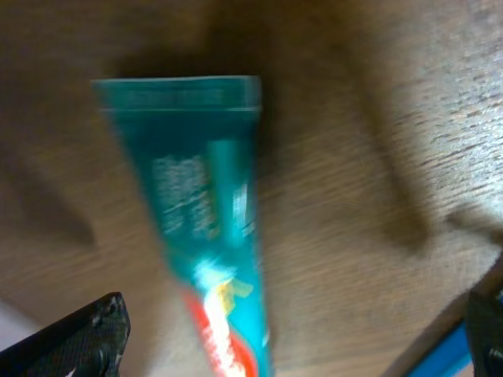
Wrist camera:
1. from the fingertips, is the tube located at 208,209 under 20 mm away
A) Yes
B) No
B) No
